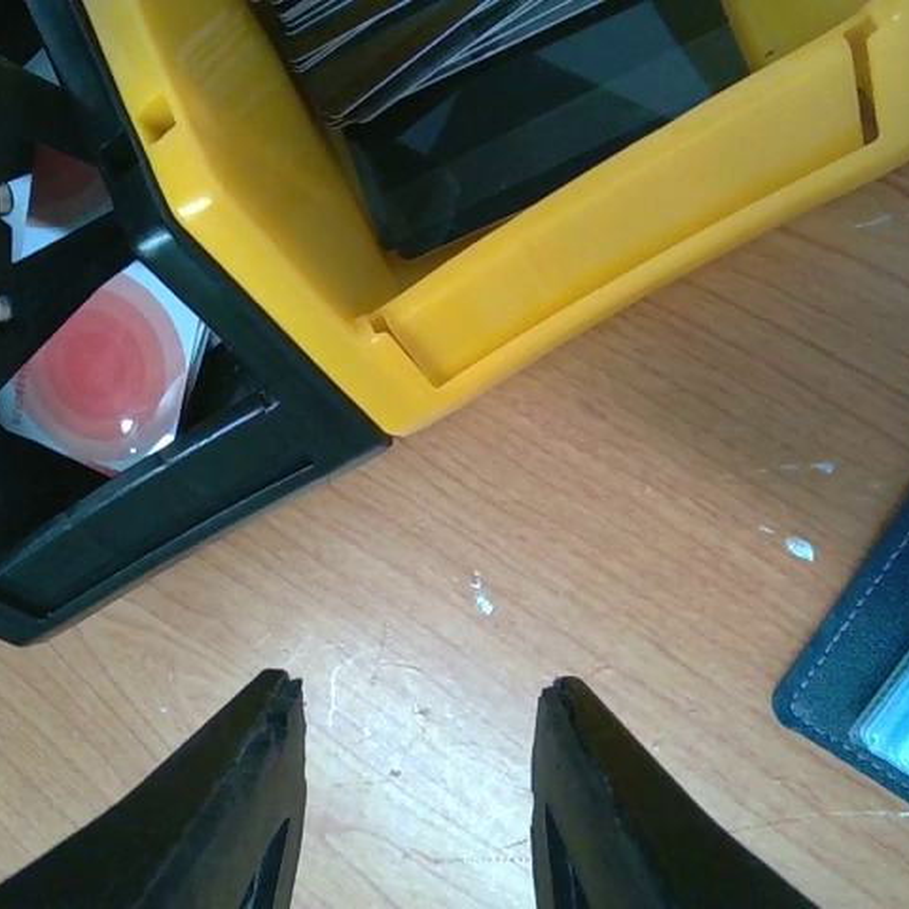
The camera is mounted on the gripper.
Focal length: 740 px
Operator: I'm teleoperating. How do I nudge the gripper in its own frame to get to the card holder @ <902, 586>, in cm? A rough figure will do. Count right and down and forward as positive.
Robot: [10, 2, 5]
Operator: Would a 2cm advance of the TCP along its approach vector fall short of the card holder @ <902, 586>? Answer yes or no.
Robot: yes
